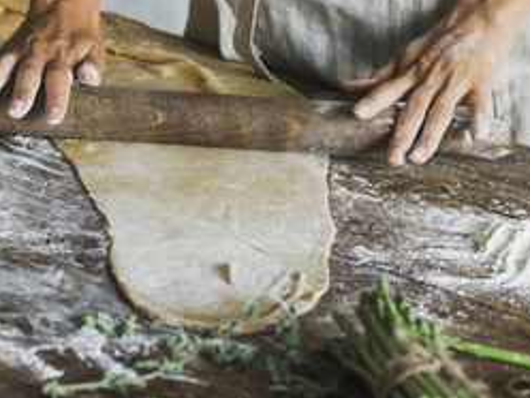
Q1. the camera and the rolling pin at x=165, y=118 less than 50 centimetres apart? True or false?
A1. false

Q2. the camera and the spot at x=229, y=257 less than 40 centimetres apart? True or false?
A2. false

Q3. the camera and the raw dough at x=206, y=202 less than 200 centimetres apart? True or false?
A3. true

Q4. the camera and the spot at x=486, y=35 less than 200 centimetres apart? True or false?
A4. true

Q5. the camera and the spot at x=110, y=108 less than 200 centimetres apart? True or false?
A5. true

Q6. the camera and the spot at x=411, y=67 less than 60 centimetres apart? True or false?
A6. false

